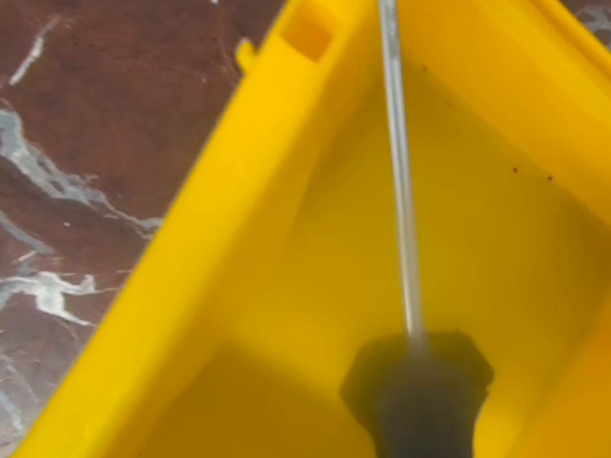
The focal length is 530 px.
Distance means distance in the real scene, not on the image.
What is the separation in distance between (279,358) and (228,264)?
0.077 meters

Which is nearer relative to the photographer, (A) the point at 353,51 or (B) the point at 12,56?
(A) the point at 353,51

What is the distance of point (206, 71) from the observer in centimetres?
15.9

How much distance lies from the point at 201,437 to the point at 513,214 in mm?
111

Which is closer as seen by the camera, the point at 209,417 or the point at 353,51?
the point at 353,51

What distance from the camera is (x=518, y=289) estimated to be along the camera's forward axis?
0.516 ft

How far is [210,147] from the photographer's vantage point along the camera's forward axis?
8.3 cm

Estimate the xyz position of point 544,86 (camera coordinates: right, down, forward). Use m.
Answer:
(0.057, -0.032, 0.120)

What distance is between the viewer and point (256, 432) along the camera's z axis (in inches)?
6.31

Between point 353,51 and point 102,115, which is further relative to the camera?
point 102,115

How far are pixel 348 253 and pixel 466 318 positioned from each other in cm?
4.2

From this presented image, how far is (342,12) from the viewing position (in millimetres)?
82

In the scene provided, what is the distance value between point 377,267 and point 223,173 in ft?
0.276

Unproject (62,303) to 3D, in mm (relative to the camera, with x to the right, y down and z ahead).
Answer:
(-62, 20, 163)

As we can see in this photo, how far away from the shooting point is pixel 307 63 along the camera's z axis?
82 millimetres

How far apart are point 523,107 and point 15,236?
13.7 cm

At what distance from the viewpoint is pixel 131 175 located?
6.34 inches

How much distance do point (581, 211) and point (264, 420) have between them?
0.115m

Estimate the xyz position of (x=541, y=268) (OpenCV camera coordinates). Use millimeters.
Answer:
(75, 12, 156)

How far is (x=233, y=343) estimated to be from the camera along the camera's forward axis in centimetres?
15.9

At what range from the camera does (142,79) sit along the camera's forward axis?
0.160 m
